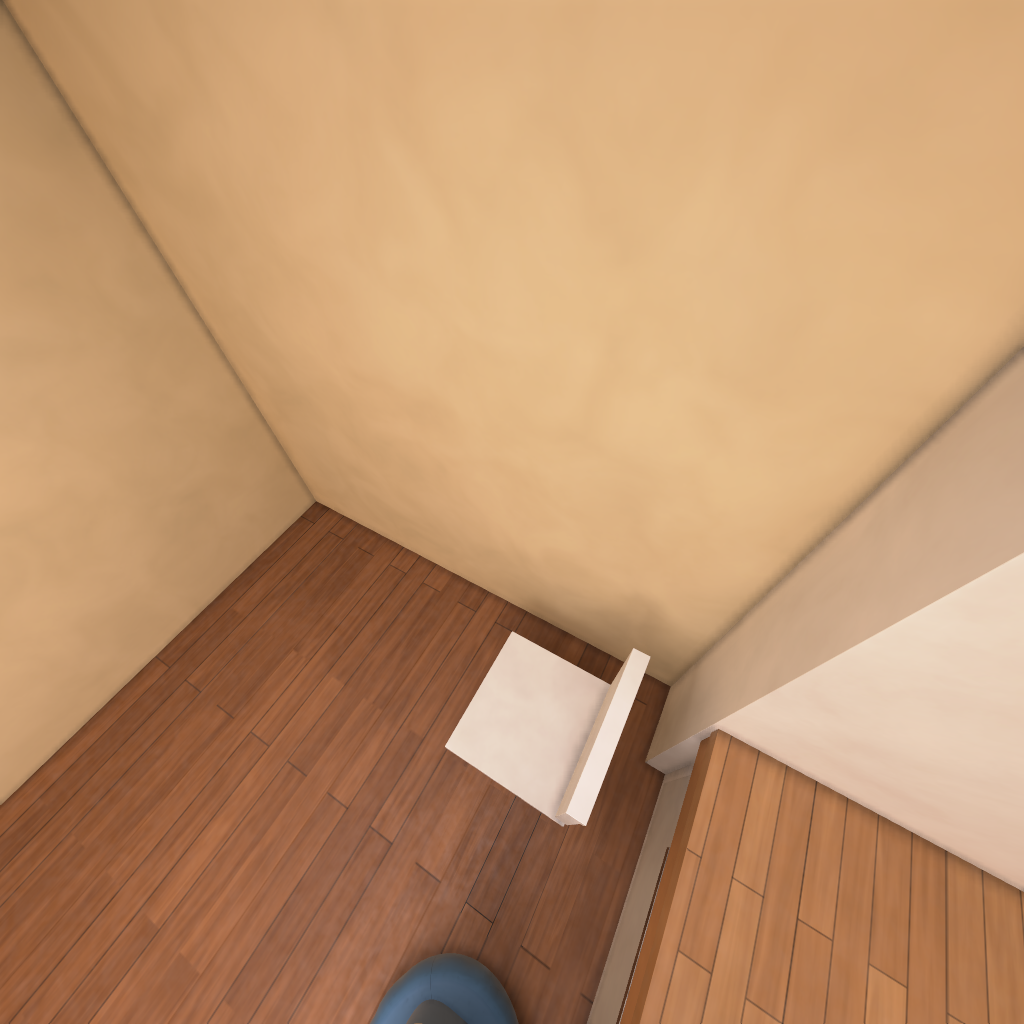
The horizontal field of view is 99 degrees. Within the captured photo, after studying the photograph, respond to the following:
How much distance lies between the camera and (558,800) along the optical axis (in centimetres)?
161.3

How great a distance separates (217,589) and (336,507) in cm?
83.6

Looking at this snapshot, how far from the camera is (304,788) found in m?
2.06

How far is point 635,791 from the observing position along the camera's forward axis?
2028mm

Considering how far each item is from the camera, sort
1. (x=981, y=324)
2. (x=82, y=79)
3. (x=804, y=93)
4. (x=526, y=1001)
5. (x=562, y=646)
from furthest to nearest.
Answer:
1. (x=562, y=646)
2. (x=526, y=1001)
3. (x=82, y=79)
4. (x=981, y=324)
5. (x=804, y=93)

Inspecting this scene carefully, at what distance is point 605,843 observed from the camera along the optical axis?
1.92 meters

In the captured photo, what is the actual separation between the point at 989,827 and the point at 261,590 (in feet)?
10.22

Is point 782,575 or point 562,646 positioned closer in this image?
point 782,575

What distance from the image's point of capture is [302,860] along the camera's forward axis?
1902mm

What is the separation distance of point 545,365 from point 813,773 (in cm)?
137.1

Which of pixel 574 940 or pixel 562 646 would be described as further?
pixel 562 646

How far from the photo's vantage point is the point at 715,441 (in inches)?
42.72

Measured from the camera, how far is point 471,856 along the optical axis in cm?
189.9

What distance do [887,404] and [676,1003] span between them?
139.7 cm

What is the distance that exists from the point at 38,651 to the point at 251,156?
2232 mm

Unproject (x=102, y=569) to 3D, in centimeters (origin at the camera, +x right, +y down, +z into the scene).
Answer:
(-190.2, 26.7, 202.6)

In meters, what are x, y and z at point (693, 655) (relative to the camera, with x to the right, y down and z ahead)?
(0.803, 0.635, 1.931)

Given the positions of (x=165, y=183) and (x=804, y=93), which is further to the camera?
(x=165, y=183)

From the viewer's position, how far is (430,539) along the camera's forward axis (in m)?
2.51

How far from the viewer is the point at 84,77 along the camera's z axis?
1.27 m

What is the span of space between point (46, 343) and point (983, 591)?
102.17 inches

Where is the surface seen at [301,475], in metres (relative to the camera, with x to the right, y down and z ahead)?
(-1.371, -0.238, 2.842)

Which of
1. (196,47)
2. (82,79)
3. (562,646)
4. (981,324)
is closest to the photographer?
(981,324)
